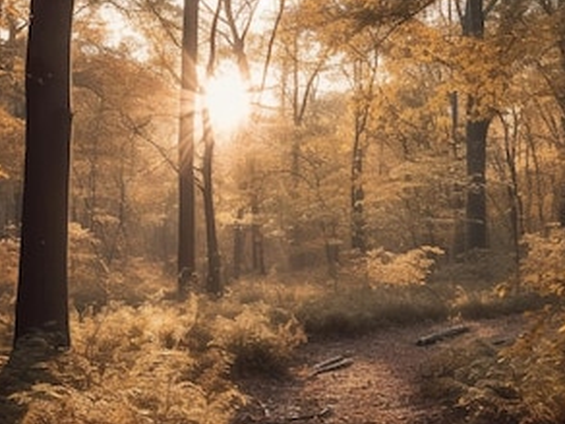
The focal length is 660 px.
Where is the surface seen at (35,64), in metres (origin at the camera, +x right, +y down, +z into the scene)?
(-2.97, -1.77, 7.80)

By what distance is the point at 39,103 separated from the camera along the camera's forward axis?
7.81 m

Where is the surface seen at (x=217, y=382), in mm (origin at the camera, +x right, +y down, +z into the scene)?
(-853, 2226, 8633)

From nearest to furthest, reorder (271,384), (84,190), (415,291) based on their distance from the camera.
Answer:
(271,384) < (415,291) < (84,190)

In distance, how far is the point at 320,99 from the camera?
133 feet

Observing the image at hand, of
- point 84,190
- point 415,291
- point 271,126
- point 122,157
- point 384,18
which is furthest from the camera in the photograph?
point 84,190

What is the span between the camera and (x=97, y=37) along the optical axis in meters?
19.5

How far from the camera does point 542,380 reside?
6.83 m

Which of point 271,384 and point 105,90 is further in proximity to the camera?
point 105,90

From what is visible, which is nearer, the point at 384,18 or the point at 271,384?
the point at 384,18

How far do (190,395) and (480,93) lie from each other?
20.3 feet

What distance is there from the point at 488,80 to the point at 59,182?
596 cm

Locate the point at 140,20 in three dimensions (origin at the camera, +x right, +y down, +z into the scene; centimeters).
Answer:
(-427, -574, 1954)

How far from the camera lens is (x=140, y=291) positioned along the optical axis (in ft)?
58.5

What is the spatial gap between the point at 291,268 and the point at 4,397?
31526 mm

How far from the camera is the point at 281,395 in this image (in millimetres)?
9258

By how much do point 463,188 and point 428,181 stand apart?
277 cm

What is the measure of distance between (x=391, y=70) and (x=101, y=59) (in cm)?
859

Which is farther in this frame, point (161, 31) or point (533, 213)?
point (533, 213)

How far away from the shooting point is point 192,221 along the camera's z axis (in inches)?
663

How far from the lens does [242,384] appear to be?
969cm

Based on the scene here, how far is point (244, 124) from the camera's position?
24.4 metres

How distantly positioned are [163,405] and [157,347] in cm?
322
